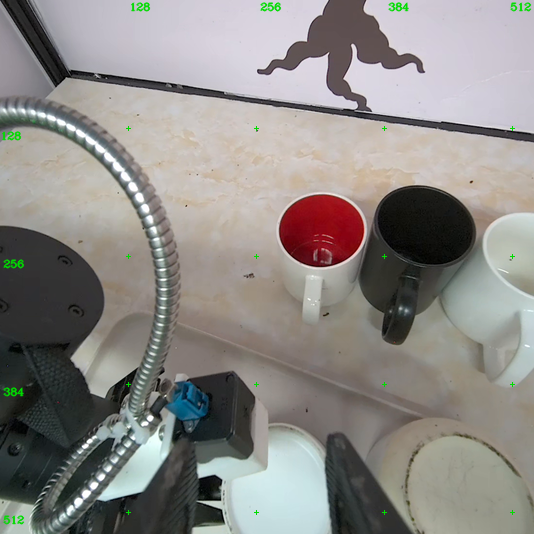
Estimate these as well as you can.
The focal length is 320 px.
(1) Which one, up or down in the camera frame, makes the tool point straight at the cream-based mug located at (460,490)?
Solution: down
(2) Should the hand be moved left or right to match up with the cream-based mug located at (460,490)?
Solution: right
